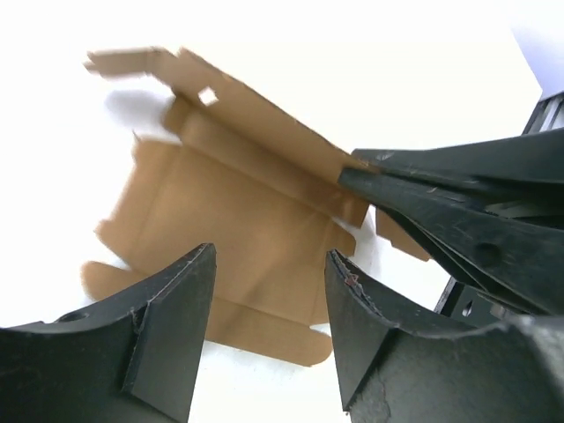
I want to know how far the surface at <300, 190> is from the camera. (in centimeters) 25
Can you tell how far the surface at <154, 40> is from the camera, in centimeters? 22
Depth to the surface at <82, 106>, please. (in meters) 0.19
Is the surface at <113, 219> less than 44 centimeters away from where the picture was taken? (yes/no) yes
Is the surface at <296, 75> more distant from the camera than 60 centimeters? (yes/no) no
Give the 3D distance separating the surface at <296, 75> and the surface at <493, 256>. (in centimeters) 22
